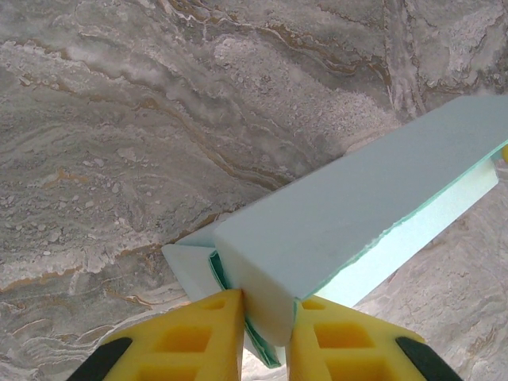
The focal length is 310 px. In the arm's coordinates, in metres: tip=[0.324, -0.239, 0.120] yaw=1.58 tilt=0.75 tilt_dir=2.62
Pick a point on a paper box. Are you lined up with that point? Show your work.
Paper box: pixel (349, 222)
Where the gripper would land if lowered vertically: (262, 308)
Error right in the picture ~ 0.020 m
Error up in the picture ~ 0.025 m
Picture right, in the arm's axes = (cos(yaw), sin(yaw)) = (cos(1.58), sin(1.58)) = (-0.009, 1.000)
Picture up, in the arm's axes = (-sin(yaw), cos(yaw)) = (-1.000, -0.009)
Move = error right * picture right + error up * picture up = 0.020 * (-0.009, 1.000) + 0.025 * (-1.000, -0.009) = (-0.025, 0.020) m
Goal = tip + move = (0.324, -0.239) + (-0.025, 0.020) = (0.299, -0.219) m
Length of the move = sqrt((-0.025)**2 + 0.020**2) = 0.032 m
Lined up (within 0.02 m)? 0.032 >= 0.02, so no
